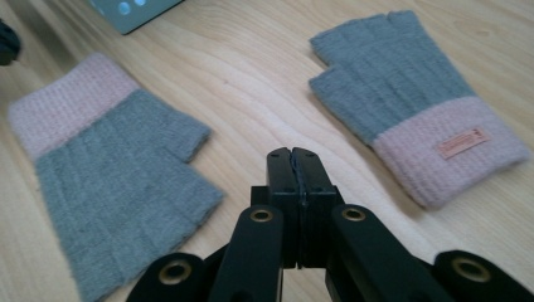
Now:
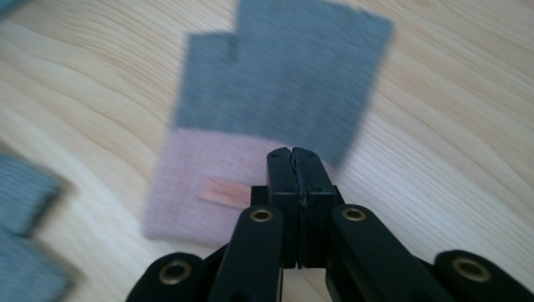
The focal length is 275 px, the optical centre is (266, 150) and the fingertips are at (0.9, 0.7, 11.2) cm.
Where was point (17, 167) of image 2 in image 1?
[179, 116]
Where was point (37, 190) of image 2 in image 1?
[198, 132]
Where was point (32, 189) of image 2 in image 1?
[194, 131]
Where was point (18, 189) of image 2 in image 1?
[182, 129]
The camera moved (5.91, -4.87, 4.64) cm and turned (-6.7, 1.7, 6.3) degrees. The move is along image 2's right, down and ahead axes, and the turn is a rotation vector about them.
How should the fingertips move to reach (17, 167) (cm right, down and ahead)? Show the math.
Match in image 1: (179, 116)
Lens distortion: small
Without the rotation = (179, 116) rotated by (6.7, -1.7, -6.3) degrees = (163, 93)
Shift in x = 163 - 17 = 146 px
Pixels from centre = 163 - 266 = -103 px
Depth = (focal length · move right - pixels from centre · move ahead) / shift = (275 · 5.91 - (-103) · 4.64) / 146 = (1625.25 - (-477.92)) / 146 = 2103.17 / 146 = 14.4 cm
Right of the camera ≈ -13.2 cm
Down from the camera ≈ 0.9 cm
Offset = (right, down, depth) - fingertips = (-13.2, 0.9, 14.4) - (0.9, 0.7, 11.2) = (-14.1, 0.2, 3.2) cm
Is that point where the fingertips would close? no
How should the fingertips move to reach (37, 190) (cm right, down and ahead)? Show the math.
Match in image 1: (198, 132)
Lens distortion: small
Without the rotation = (198, 132) rotated by (6.7, -1.7, -6.3) degrees = (185, 107)
Shift in x = 185 - 37 = 148 px
Pixels from centre = 185 - 266 = -81 px
Depth = (focal length · move right - pixels from centre · move ahead) / shift = (275 · 5.91 - (-81) · 4.64) / 148 = (1625.25 - (-375.84)) / 148 = 2001.09 / 148 = 13.5 cm
Right of the camera ≈ -11.4 cm
Down from the camera ≈ 2.0 cm
Offset = (right, down, depth) - fingertips = (-11.4, 2.0, 13.5) - (0.9, 0.7, 11.2) = (-12.3, 1.3, 2.3) cm
Is that point where the fingertips would close? no
